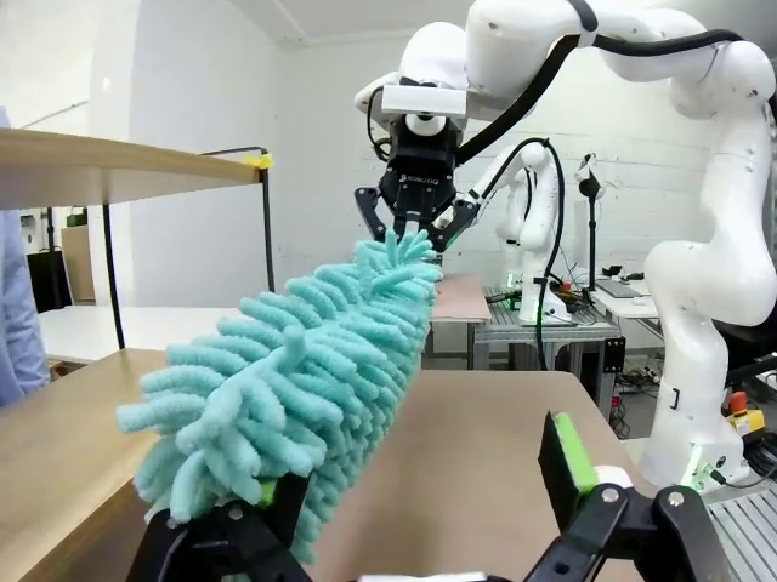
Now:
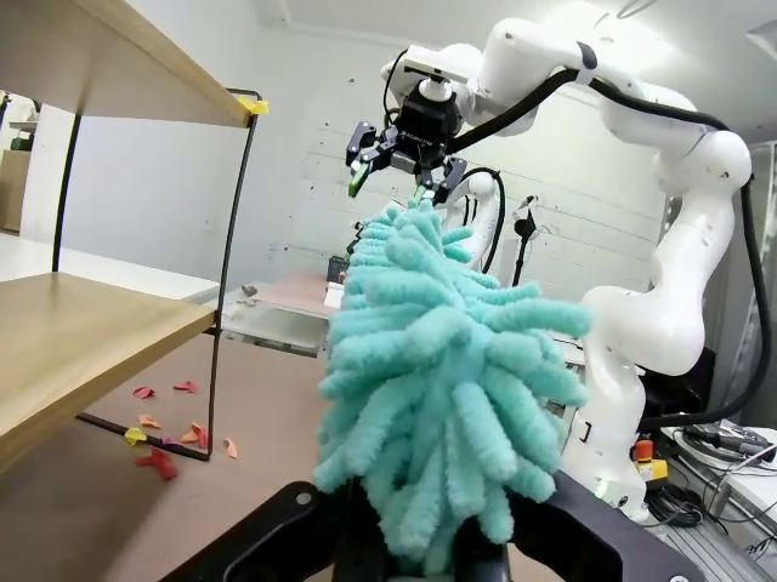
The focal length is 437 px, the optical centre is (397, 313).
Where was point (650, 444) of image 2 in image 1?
[743, 395]
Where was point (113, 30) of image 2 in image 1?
[83, 164]
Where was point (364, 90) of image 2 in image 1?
hidden
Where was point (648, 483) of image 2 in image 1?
[745, 437]
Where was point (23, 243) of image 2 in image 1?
[100, 312]
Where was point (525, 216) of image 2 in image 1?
[587, 176]
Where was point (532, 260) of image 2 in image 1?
[604, 217]
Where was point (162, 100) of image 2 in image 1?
[170, 183]
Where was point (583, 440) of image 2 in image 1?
[673, 407]
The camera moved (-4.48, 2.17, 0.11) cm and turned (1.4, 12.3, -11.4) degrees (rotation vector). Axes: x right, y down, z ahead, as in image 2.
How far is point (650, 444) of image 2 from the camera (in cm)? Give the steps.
Same point in image 1: (743, 395)
Lens distortion: too large to triangulate
Depth ≈ 75.8 cm
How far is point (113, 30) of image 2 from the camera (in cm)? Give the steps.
Same point in image 1: (83, 164)
Lens distortion: too large to triangulate
Depth ≈ 13.3 cm
